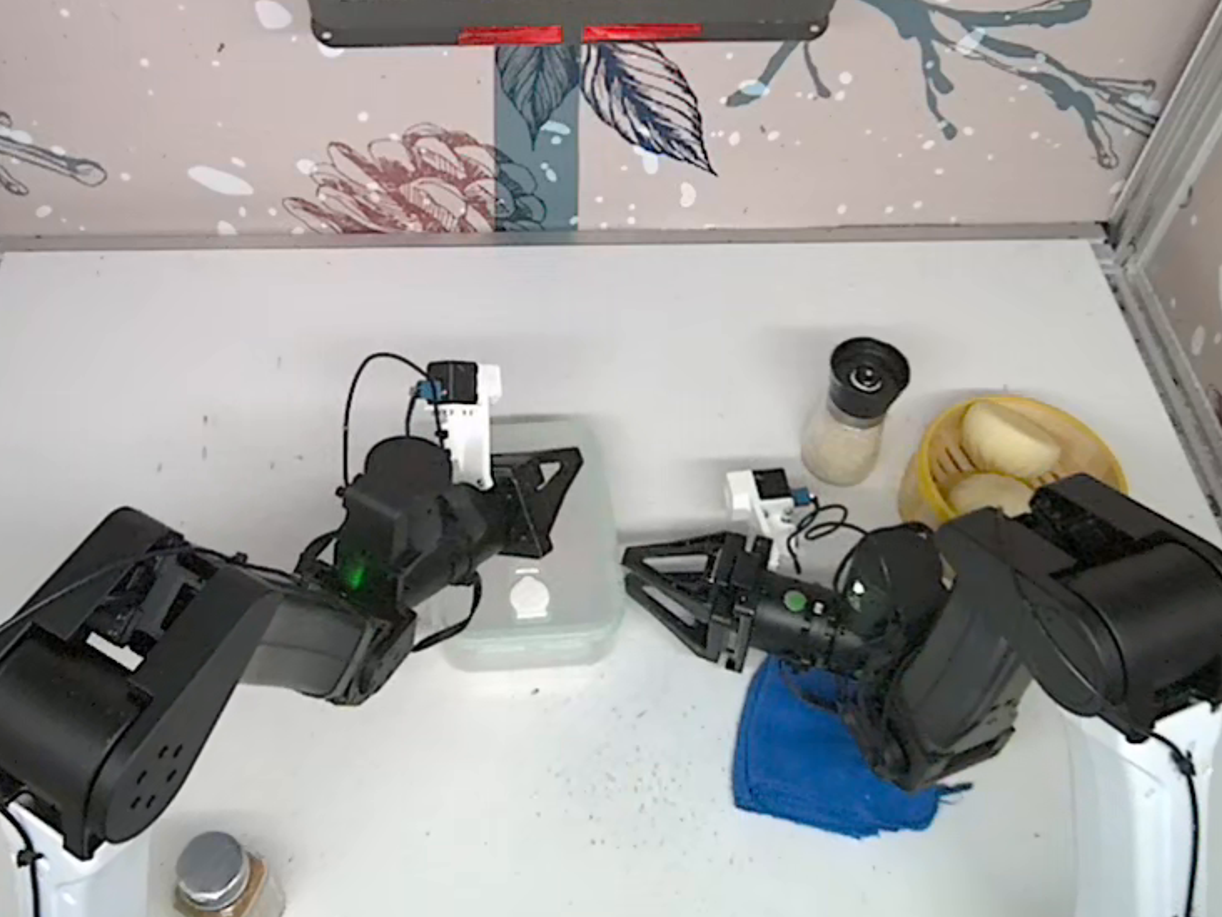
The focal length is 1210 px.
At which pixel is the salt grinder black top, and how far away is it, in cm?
(868, 376), 97.7 cm
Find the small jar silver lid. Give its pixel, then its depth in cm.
(214, 871), 74.0 cm
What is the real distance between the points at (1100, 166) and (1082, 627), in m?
0.82
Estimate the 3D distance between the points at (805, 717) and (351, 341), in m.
0.56
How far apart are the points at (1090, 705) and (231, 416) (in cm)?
74.5
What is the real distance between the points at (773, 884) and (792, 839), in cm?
3.3
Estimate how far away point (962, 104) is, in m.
1.20
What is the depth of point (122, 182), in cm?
122.8
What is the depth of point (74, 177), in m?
1.23
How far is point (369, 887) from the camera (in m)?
0.84
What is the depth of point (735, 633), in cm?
85.3
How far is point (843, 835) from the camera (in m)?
0.85
